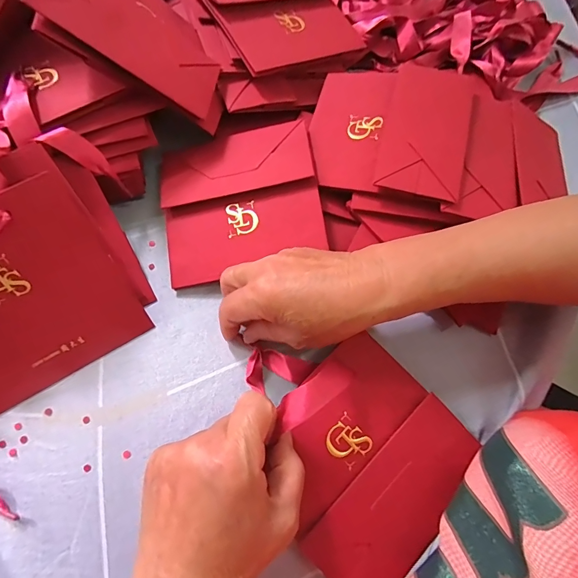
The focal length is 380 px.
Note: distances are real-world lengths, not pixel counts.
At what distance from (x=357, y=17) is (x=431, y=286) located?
0.362 metres

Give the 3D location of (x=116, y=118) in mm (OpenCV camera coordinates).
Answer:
(-146, -143, 318)

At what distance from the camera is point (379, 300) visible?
236mm

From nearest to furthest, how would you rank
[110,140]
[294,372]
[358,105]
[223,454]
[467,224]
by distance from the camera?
[223,454], [467,224], [294,372], [110,140], [358,105]

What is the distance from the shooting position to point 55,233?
27.7 cm

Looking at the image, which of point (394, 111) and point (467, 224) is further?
point (394, 111)

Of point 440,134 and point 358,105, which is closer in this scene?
point 440,134

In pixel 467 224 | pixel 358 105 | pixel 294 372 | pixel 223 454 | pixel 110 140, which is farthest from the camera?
pixel 358 105

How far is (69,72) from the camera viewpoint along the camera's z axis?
0.325 m

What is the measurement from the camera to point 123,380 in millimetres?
305

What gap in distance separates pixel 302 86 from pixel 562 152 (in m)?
0.279

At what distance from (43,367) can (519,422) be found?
35.3cm

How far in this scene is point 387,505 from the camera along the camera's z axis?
256 millimetres

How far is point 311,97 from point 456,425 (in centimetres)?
32.4

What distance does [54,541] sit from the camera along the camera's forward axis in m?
0.266

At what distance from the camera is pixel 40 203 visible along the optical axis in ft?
0.882

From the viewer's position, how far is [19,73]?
1.056ft

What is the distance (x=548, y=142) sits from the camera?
1.257 feet

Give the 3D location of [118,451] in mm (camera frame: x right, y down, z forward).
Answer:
(-129, 123, 286)

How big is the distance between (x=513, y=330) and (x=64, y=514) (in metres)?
0.375

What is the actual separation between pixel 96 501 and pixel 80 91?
1.061ft

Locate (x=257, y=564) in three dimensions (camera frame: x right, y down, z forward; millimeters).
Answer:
(-16, 142, 195)

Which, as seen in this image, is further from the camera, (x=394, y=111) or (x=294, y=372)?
(x=394, y=111)
